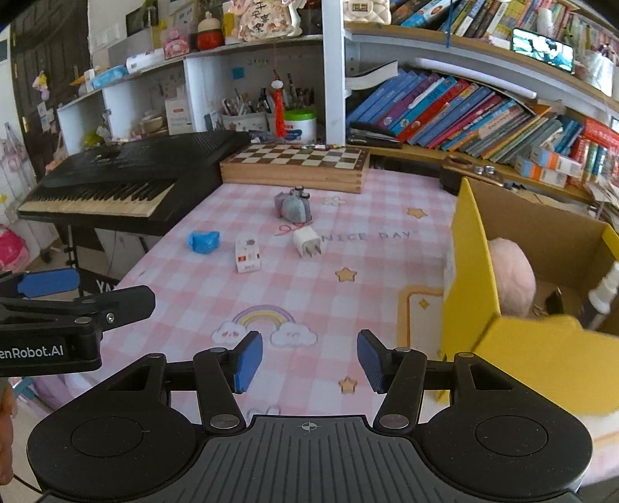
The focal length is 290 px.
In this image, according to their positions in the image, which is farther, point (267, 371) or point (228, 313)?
point (228, 313)

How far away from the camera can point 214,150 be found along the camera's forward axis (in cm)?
59.4

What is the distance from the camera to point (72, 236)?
0.92 m

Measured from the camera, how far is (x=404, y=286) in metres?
0.33

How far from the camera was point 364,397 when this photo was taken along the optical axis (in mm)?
225

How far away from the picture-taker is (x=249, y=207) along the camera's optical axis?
481mm

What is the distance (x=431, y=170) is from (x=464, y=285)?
1.558 feet

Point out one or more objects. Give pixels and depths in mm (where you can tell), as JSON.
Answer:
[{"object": "printed rainbow", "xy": [267, 315], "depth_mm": 299}, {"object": "small spray bottle", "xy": [604, 290]}, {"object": "yellow cardboard box", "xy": [476, 271], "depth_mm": 194}]

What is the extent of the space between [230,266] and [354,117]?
49.6 centimetres

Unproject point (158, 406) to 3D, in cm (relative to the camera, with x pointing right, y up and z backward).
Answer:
(-3.6, -3.3, -5.5)

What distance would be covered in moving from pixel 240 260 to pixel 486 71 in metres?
0.73

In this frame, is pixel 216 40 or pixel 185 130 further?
pixel 185 130

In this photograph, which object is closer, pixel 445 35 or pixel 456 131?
pixel 445 35

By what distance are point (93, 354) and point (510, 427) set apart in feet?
0.45

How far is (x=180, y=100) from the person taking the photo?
70.7 cm

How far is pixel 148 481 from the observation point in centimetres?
3.4

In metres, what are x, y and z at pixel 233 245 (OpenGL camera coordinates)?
(-0.109, 0.031, -0.397)

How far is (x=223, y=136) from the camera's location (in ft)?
2.13
